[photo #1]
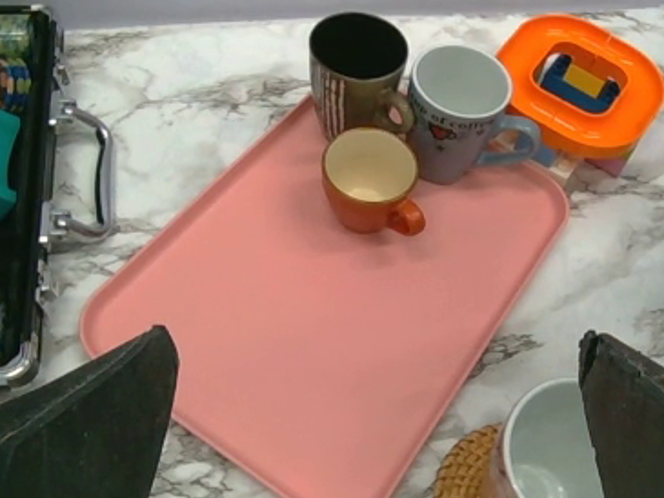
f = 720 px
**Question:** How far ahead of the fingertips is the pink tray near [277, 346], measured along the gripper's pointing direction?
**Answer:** 16.9 cm

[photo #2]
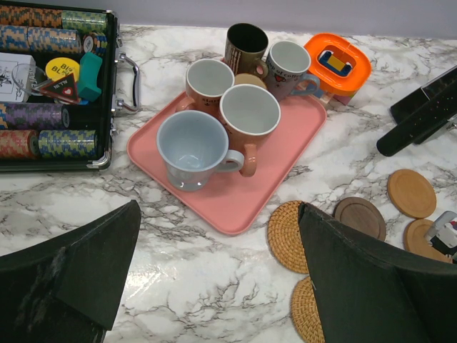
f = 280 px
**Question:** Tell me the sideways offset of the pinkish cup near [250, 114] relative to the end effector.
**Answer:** right 3.5 cm

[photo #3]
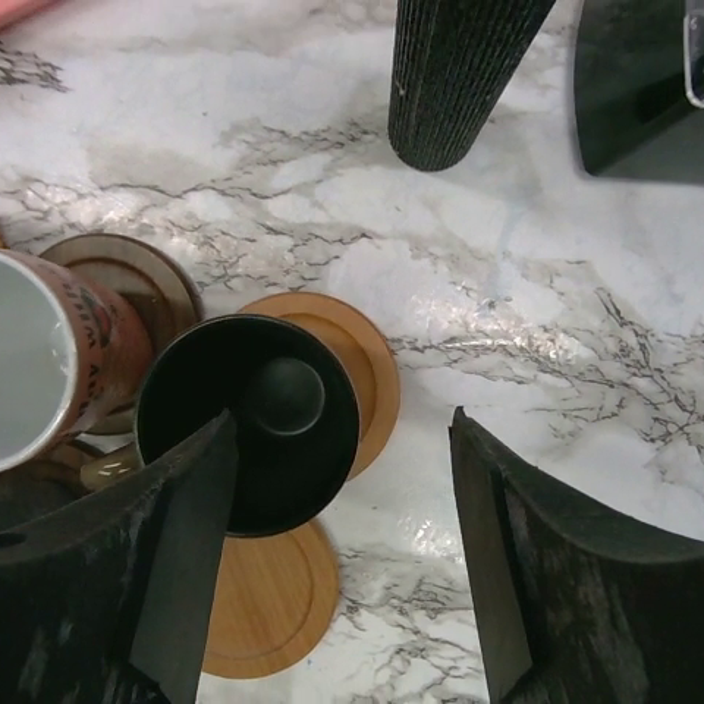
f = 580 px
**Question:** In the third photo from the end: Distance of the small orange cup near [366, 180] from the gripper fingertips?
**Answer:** 32.6 cm

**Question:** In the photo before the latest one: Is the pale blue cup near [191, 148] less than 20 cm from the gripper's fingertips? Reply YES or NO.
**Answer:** NO

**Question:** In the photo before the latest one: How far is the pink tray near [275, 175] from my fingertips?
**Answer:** 30.8 cm

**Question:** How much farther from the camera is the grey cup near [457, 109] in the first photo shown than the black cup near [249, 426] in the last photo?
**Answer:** 24.3 cm

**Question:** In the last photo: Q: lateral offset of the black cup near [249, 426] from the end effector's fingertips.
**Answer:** left 4.4 cm

